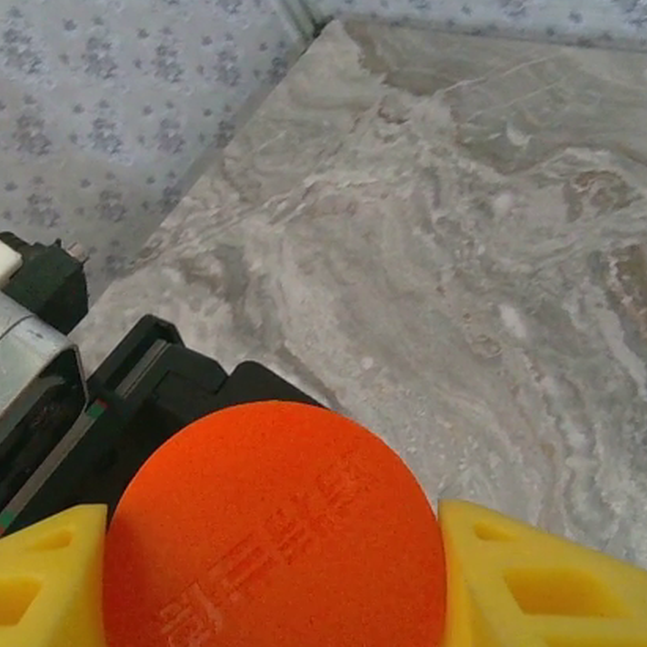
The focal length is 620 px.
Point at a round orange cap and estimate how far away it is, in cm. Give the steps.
Location: (274, 551)
Edge pixels: (106, 542), (441, 542)
Apparent size = 441 − 106 = 335 px
True size ≈ 4.4 cm
Depth = focal length × true size ÷ apparent size = 620 × 4.4 ÷ 335 = 8.1 cm
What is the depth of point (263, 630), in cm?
7.7
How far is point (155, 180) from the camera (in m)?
0.795
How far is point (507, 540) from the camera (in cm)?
7.8
